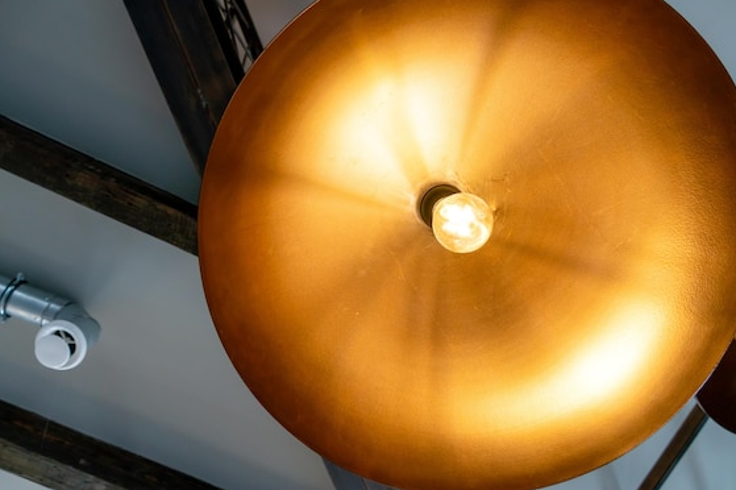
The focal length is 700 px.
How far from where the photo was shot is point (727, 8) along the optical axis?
2.88 meters

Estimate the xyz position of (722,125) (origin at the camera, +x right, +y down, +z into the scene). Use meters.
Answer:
(0.41, -0.14, 0.82)

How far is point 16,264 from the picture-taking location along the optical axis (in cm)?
325

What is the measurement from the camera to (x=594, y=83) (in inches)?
32.6

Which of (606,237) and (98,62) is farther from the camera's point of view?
(98,62)

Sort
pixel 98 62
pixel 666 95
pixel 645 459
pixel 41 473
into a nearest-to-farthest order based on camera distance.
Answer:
pixel 666 95 < pixel 98 62 < pixel 41 473 < pixel 645 459

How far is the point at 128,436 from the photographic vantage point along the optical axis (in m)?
3.65

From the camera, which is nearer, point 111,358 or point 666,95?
point 666,95

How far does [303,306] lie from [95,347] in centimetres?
288

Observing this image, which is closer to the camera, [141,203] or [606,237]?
[606,237]

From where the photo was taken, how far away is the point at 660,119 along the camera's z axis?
2.69ft

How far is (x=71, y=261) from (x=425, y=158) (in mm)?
2750

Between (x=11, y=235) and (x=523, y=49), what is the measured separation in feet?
9.77

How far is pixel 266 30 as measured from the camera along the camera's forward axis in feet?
9.55

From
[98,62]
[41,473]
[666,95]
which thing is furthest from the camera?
[41,473]

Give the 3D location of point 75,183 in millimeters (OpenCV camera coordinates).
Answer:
(-1165, -244, 2779)

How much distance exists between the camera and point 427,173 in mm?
895

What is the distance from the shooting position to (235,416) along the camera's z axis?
360 cm

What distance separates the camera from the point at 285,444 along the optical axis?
3638 mm

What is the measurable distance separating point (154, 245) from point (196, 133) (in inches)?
37.0

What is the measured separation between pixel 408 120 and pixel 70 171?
229 cm

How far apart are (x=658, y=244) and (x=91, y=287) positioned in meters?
2.96

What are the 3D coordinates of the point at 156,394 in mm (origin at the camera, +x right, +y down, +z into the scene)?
(-1093, 770, 3582)
